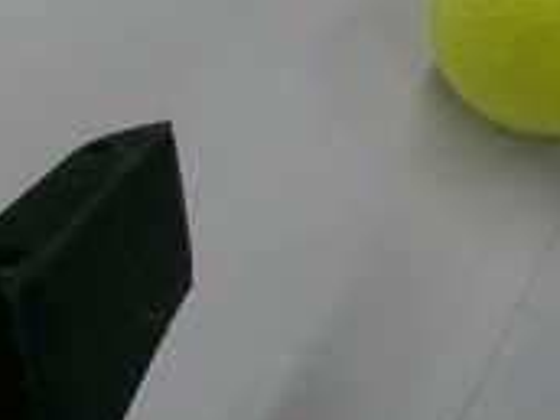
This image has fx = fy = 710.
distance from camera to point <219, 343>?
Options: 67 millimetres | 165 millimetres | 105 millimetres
165 millimetres
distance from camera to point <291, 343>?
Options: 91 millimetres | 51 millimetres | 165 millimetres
165 millimetres
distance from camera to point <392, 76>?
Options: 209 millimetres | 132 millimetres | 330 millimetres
209 millimetres
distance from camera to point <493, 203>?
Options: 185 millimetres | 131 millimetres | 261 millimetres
185 millimetres
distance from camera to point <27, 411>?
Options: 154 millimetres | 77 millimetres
77 millimetres
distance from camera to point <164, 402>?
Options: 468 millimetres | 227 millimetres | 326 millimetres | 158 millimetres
158 millimetres
